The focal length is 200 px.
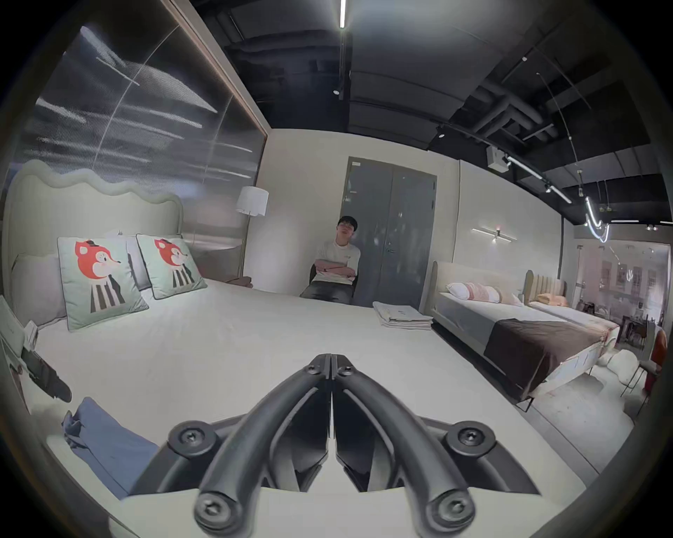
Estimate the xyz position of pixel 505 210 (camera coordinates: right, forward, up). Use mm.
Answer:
(3158, 2733, 1116)

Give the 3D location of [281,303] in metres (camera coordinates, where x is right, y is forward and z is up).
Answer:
(-0.324, 1.131, -0.196)

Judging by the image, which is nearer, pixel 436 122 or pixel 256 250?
pixel 436 122

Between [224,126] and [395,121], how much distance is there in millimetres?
2174

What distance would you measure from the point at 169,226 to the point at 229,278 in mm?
834

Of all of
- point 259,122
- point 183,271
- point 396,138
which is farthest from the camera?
point 396,138

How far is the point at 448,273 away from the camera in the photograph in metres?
2.66

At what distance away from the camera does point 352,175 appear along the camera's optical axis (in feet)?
8.99

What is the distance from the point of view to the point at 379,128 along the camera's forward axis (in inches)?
95.59

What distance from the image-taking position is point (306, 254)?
9.252ft

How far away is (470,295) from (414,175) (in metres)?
1.95

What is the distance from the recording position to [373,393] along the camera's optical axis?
0.07m

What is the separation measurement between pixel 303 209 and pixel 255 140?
52.04 inches

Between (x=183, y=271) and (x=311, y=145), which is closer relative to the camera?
(x=183, y=271)

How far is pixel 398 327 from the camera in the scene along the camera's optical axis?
0.99 m

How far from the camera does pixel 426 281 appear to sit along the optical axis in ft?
9.50

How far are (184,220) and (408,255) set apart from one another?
112.29 inches

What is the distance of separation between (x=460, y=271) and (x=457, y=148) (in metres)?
2.19

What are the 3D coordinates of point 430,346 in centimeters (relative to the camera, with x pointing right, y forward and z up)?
(41.8, 78.7, -34.2)

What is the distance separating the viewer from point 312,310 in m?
1.09

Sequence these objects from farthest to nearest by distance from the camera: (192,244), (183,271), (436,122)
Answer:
(436,122), (192,244), (183,271)

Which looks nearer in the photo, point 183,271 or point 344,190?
point 183,271

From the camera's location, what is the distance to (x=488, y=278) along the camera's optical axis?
264.4cm
